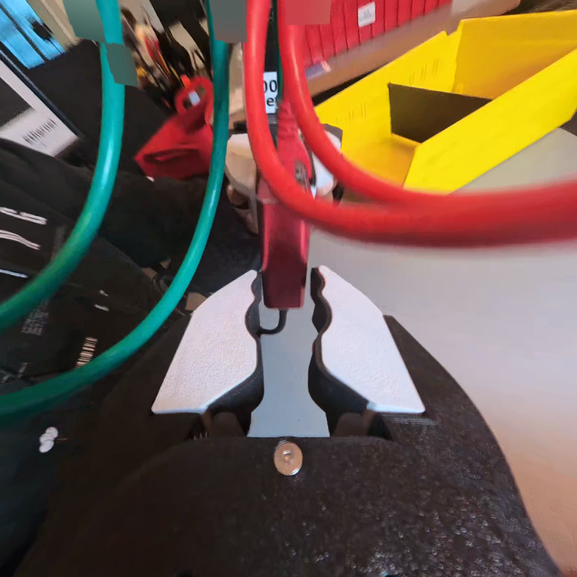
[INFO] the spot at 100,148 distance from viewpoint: 9.2cm
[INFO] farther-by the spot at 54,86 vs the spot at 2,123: 24.3cm
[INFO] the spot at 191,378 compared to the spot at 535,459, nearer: the spot at 191,378
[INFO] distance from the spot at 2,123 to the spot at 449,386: 78.9cm
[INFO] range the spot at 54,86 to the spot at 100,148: 101.8cm
